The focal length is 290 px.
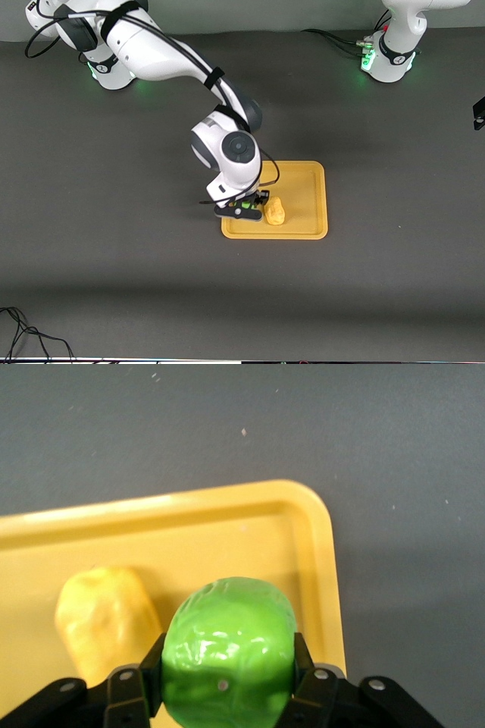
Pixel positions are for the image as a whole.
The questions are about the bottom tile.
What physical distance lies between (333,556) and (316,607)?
41 mm

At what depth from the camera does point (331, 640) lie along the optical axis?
21.8cm

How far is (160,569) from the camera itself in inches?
9.34

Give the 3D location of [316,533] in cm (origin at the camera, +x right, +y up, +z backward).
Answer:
(5.2, 1.0, -21.2)

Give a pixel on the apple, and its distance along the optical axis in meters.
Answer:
(229,652), 0.114 meters

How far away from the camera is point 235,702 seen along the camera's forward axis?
11.5 centimetres

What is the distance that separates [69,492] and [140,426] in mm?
78

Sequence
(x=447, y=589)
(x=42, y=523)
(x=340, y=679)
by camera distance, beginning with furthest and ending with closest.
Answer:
(x=447, y=589)
(x=42, y=523)
(x=340, y=679)

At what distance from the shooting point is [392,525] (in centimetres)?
23.7

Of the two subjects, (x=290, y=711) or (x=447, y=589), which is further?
(x=447, y=589)

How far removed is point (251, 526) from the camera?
0.233 meters

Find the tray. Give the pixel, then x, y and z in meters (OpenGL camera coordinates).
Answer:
(227,531), at (-0.013, 0.013, -0.234)

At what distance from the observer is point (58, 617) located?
0.728 ft

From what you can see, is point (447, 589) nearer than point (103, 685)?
No

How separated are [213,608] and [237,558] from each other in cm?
11.3

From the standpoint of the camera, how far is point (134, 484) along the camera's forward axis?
0.235 m

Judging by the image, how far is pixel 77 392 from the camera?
227 mm

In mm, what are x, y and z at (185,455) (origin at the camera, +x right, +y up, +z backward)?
(-46, 73, -232)

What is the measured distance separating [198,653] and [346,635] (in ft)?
0.555
